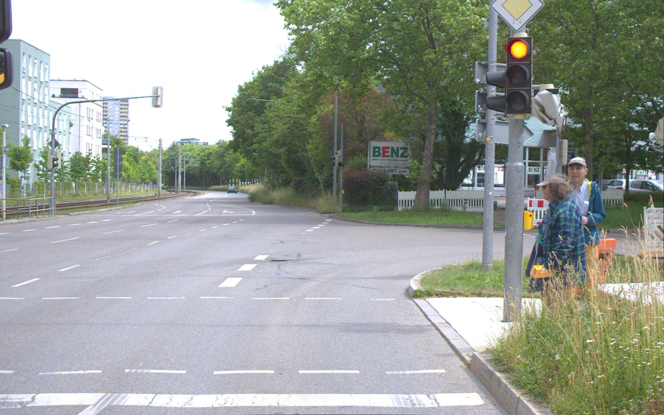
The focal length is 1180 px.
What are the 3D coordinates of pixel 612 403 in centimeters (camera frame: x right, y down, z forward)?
(156, 109, 651)

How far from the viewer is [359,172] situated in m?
58.5

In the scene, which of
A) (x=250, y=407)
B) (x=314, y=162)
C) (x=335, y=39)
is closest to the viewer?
(x=250, y=407)

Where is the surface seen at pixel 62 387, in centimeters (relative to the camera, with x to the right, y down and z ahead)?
(-206, 141, 912)

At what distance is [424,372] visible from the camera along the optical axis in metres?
9.95

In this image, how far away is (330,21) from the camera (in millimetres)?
48266

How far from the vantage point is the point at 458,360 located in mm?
10643

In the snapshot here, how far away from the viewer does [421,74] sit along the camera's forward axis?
50.1 meters

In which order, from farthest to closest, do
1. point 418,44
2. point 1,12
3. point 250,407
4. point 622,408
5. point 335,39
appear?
point 418,44 > point 335,39 > point 250,407 > point 622,408 > point 1,12

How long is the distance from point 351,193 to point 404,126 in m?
4.25

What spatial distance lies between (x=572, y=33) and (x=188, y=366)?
4242 centimetres

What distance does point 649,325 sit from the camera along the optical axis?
7.18 m

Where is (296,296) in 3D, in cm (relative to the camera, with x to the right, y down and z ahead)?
(-46, 129, 1643)

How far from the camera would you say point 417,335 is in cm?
1244

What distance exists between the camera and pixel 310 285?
59.5 feet

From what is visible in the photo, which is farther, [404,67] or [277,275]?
[404,67]

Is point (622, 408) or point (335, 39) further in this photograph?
point (335, 39)

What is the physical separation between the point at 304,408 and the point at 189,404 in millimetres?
827

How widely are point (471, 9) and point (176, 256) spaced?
1012 inches

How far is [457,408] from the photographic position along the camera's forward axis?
8371mm

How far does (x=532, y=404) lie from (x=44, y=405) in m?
3.39

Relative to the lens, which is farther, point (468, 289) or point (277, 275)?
point (277, 275)

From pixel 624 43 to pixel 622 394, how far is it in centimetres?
3755
